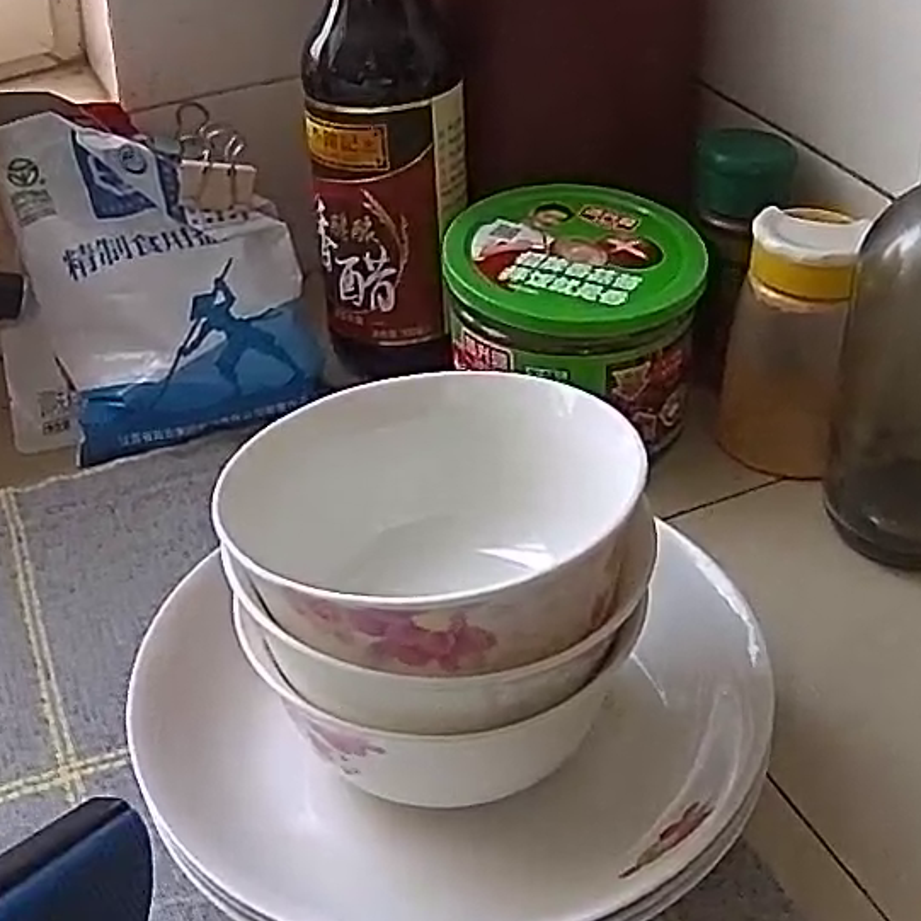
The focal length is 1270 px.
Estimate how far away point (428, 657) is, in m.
0.28
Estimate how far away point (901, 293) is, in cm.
40.4
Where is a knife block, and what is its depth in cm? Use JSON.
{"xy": [566, 7], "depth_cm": 49.6}
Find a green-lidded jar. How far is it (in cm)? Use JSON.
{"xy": [574, 314], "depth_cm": 45.3}
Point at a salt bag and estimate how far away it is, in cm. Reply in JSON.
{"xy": [165, 280], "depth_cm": 50.2}
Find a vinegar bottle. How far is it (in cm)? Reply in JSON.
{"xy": [378, 92], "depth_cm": 48.0}
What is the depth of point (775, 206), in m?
0.50
